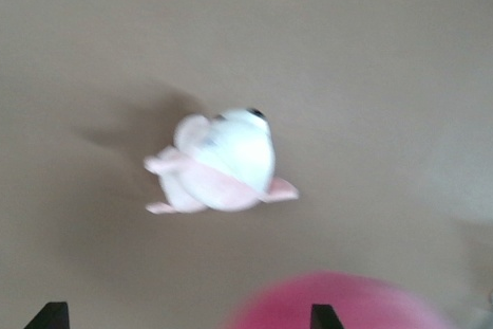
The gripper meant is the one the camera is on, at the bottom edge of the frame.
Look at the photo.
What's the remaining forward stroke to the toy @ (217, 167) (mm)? ~240 mm
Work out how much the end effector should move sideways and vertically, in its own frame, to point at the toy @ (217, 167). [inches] 0.5 in right; 1.8 in up
